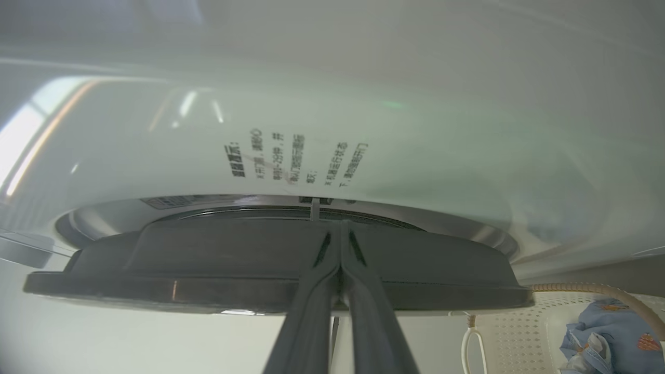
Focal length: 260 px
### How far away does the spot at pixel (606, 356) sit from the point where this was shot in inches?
13.1 inches

